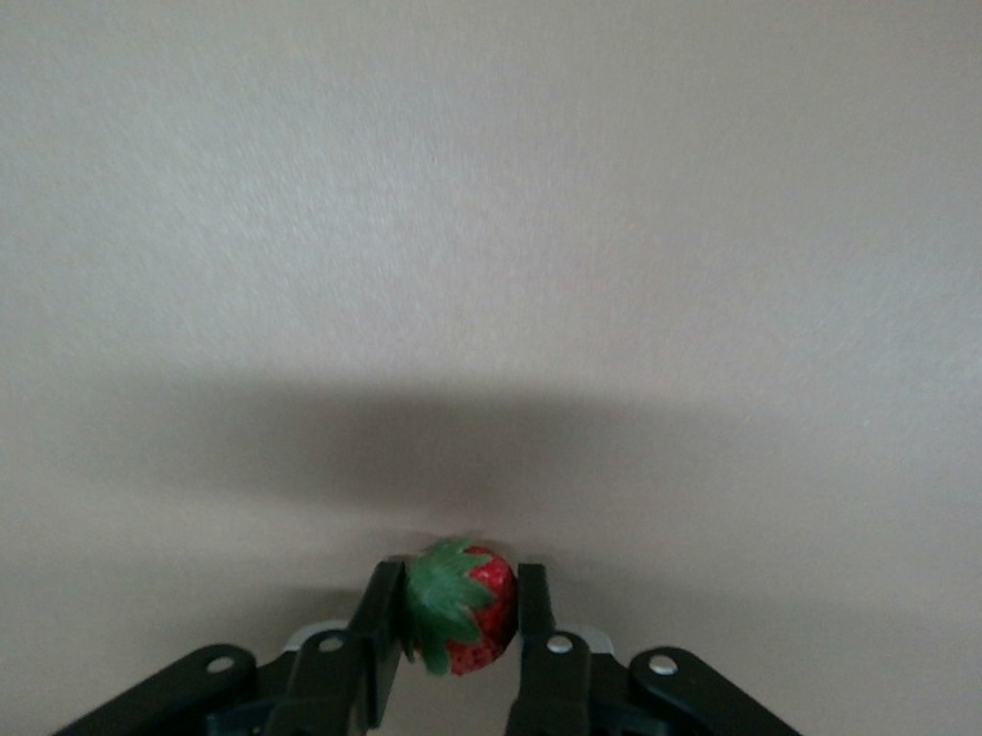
- the strawberry at <462, 589> width estimate: 3 cm.
